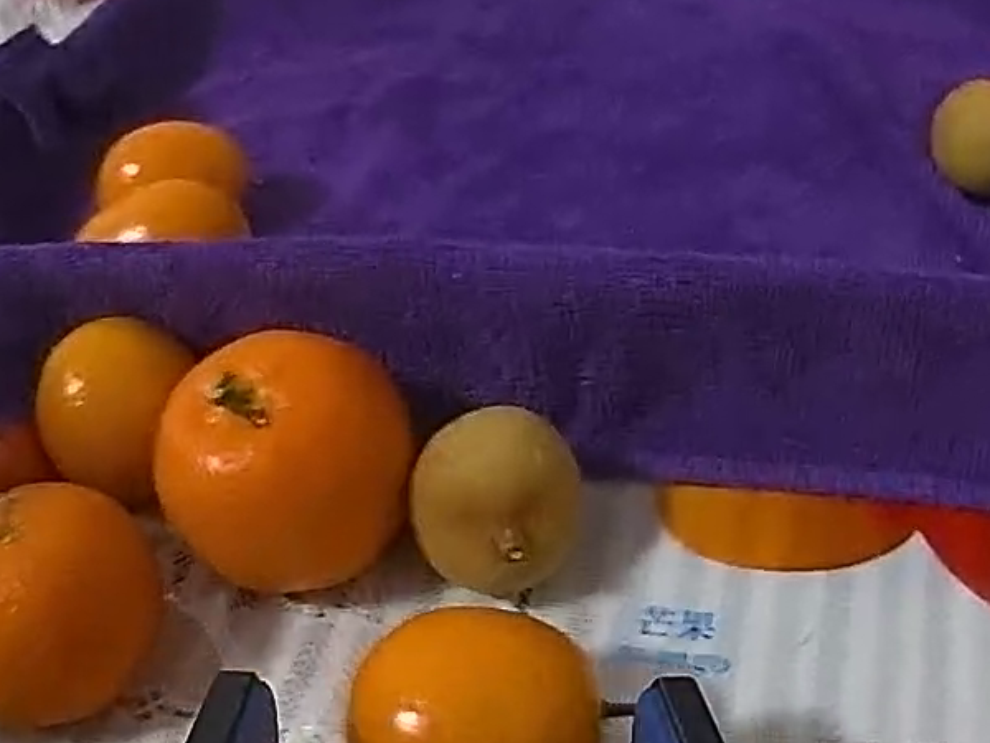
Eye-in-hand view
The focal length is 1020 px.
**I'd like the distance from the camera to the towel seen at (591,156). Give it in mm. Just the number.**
232

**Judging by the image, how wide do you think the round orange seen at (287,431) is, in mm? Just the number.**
40

